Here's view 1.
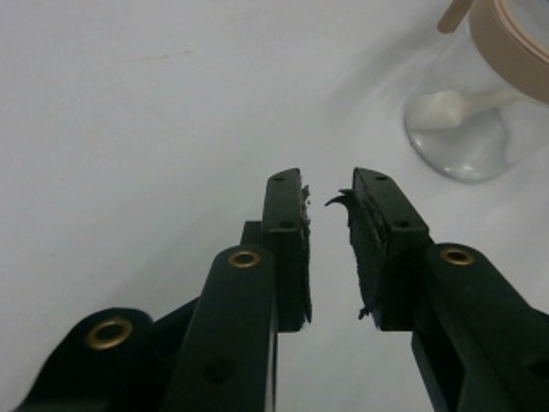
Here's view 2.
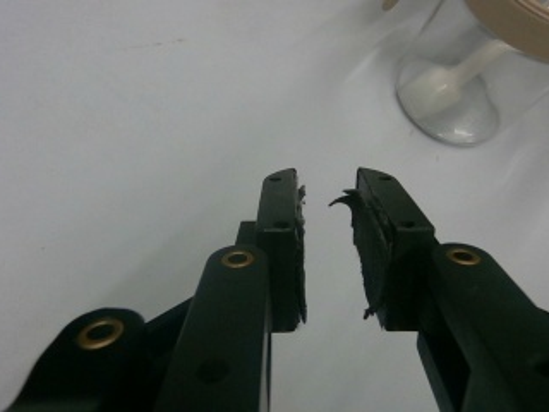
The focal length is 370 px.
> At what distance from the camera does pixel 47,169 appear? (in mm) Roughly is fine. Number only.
194
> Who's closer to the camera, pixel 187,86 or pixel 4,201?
pixel 4,201
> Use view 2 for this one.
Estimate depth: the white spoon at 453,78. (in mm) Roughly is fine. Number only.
196
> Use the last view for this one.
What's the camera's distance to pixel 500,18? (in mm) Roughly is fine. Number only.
153
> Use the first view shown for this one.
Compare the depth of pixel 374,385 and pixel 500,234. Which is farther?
pixel 500,234
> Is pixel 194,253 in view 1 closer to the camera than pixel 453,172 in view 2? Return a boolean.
True
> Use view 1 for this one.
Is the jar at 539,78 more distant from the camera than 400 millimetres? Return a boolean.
False
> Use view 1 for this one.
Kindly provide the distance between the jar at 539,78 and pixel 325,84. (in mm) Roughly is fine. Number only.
123
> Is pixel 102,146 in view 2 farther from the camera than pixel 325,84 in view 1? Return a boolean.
False
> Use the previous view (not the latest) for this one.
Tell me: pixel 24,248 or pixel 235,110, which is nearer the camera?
pixel 24,248
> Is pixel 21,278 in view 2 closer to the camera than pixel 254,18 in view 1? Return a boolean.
True
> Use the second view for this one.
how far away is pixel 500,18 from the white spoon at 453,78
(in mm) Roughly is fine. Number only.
44
